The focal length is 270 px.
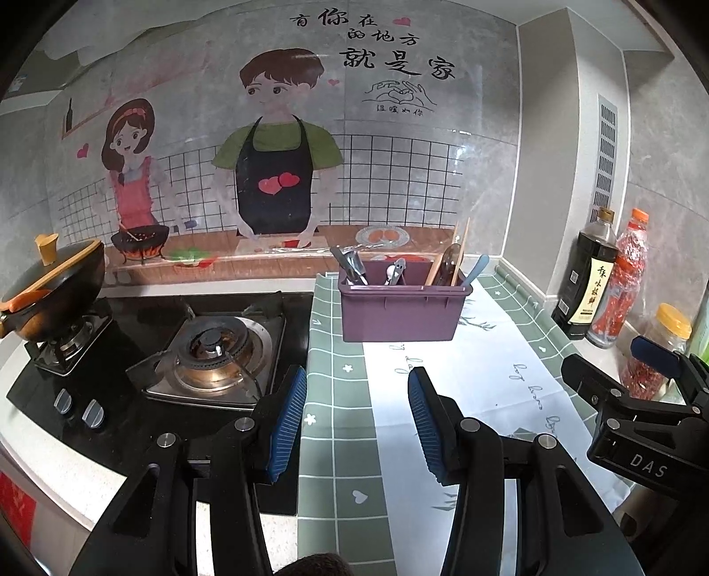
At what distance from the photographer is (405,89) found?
1.383ft

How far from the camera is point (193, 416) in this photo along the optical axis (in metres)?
0.278

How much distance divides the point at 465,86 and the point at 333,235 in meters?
0.453

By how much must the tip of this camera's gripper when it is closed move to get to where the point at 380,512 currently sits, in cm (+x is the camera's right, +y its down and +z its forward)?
(2.4, 17.0, 7.3)

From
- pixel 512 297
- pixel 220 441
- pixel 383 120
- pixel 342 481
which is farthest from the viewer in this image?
pixel 512 297

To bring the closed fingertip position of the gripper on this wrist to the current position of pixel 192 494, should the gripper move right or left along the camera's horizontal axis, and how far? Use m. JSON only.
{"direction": "left", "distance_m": 0.048}

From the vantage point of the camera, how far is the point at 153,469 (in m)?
0.050

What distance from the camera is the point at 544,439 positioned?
6.2cm

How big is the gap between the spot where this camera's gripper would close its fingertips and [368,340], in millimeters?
302

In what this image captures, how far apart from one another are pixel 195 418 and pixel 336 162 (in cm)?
50.7

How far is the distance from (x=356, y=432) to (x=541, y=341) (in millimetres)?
381

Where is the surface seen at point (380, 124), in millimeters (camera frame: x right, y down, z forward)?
(49, -350, 461)

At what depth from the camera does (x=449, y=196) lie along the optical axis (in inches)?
21.62

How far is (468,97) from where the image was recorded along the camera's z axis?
1.400 ft

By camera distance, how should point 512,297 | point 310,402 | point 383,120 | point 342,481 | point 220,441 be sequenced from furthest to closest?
point 512,297 > point 383,120 > point 310,402 > point 342,481 > point 220,441

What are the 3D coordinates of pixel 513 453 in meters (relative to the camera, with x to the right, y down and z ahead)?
(0.049, 0.048, 0.065)

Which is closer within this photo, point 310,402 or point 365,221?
point 310,402

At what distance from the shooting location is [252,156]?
47.6 cm

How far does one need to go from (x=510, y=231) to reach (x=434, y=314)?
372mm

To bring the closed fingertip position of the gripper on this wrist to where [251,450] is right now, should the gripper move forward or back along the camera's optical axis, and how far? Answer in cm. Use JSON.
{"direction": "back", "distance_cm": 6.3}

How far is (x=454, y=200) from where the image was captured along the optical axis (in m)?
0.555

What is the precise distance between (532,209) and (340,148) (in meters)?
0.433

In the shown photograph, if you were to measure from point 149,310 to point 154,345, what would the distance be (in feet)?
0.473

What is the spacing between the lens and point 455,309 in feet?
1.306

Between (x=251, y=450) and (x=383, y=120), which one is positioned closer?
(x=251, y=450)

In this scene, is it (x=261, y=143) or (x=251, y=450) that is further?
(x=261, y=143)

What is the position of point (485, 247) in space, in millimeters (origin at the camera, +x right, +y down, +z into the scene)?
(322, -130, 617)
